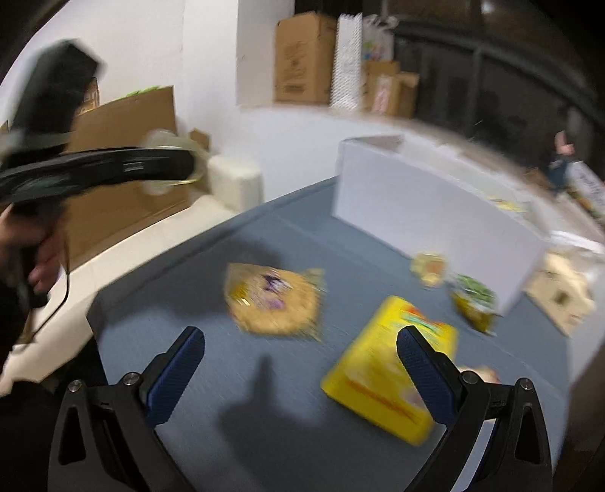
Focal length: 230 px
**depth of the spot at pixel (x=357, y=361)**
Approximately 16.7 cm

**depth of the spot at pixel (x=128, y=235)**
Approximately 67.5 cm

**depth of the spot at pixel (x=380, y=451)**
Approximately 12.0 cm

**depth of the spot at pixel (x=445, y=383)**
Approximately 6.1 cm

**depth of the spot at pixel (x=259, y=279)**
Approximately 22.0 cm

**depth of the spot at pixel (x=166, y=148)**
Approximately 10.5 cm

